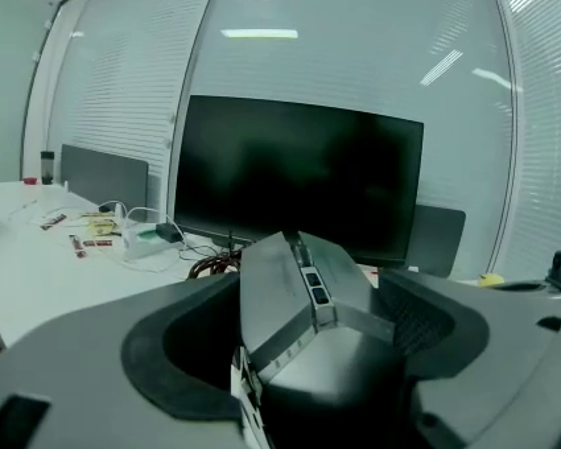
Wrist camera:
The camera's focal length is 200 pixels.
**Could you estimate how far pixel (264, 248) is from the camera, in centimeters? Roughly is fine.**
11 centimeters

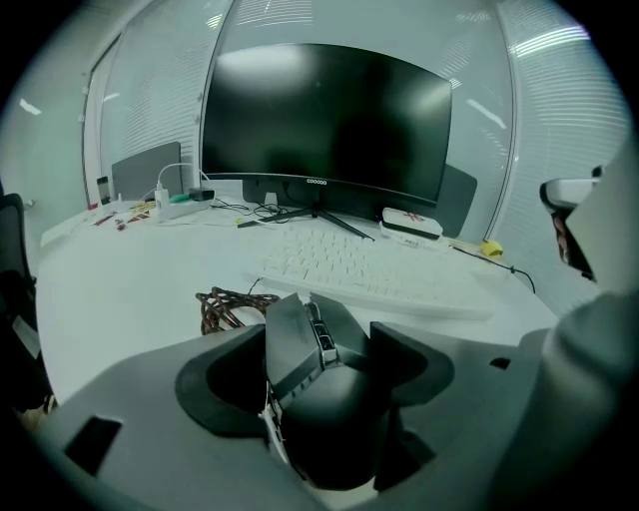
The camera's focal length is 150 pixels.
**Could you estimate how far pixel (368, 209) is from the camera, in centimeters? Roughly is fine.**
44 centimeters

